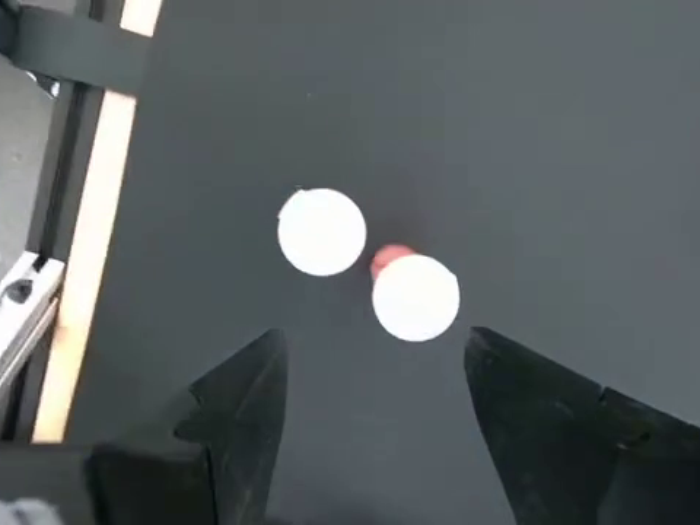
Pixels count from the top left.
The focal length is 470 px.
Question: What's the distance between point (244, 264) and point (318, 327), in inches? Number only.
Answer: 1.7

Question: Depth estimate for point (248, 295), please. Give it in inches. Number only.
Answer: 8.1

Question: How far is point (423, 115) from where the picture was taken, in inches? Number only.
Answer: 7.8

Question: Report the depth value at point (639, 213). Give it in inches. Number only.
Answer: 8.0

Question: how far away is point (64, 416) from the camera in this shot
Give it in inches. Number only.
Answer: 8.3

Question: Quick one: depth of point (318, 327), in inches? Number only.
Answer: 8.2

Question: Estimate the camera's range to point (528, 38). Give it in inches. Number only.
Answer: 7.6

